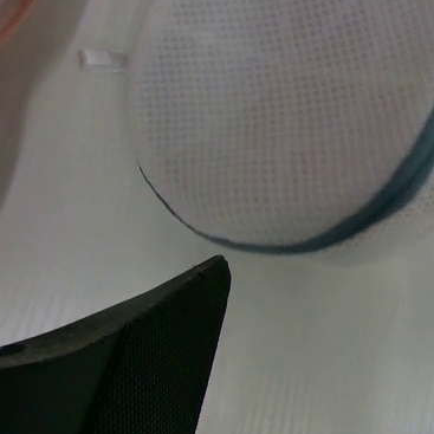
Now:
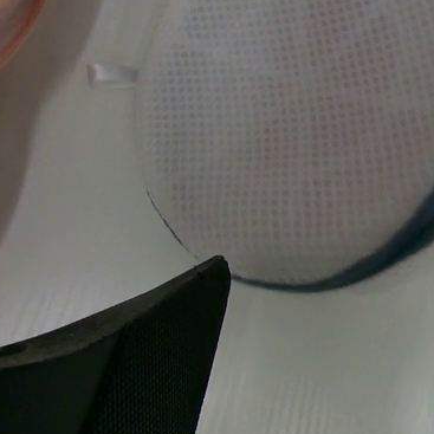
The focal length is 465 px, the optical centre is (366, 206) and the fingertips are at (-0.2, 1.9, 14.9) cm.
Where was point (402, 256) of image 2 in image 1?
[384, 214]
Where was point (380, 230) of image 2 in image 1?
[362, 190]
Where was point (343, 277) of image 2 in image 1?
[328, 236]
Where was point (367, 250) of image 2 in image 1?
[350, 209]
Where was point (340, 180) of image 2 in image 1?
[324, 149]
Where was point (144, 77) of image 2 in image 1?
[135, 61]
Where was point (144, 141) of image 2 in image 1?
[137, 120]
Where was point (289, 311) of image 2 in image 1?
[274, 290]
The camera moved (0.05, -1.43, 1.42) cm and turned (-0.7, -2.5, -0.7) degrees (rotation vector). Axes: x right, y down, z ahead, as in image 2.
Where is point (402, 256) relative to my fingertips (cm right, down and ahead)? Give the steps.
In image 1: (384, 214)
Lens distortion: small
Corrected for the turn = (384, 214) rotated by (0.7, 2.5, 0.7) degrees = (404, 209)
Disparity in y = 209 - 256 = -47 px
Pixels from centre = 209 - 206 = 3 px
Depth = (focal length × move down - pixels from centre × move ahead) / disparity = (465 × (-1.43) - 3 × 1.42) / (-47) = (-664.95 - 4.26) / (-47) = -669.21 / (-47) = 14.2 cm
Right of the camera = (x - centre x) × depth / focal length = (402 - 366) × 14.2 / 465 = 1.1 cm
Down from the camera = (y - centre y) × depth / focal length = (256 - 206) × 14.2 / 465 = 1.5 cm
From the fingertips = (right, down, depth) - fingertips = (1.1, 1.5, 14.2) - (-0.2, 1.9, 14.9) = (1.3, -0.4, -0.7) cm
Between the fingers? yes
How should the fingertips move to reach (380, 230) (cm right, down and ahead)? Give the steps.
In image 1: (362, 190)
Lens distortion: small
Corrected for the turn = (362, 190) rotated by (0.7, 2.5, 0.7) degrees = (383, 184)
Disparity in y = 184 - 230 = -46 px
Pixels from centre = 184 - 206 = -22 px
Depth = (focal length × move down - pixels from centre × move ahead) / disparity = (465 × (-1.43) - (-22) × 1.42) / (-46) = (-664.95 - (-31.24)) / (-46) = -633.71 / (-46) = 13.8 cm
Right of the camera = (x - centre x) × depth / focal length = (380 - 366) × 13.8 / 465 = 0.4 cm
Down from the camera = (y - centre y) × depth / focal length = (230 - 206) × 13.8 / 465 = 0.7 cm
From the fingertips = (right, down, depth) - fingertips = (0.4, 0.7, 13.8) - (-0.2, 1.9, 14.9) = (0.6, -1.2, -1.1) cm
Between the fingers? maybe
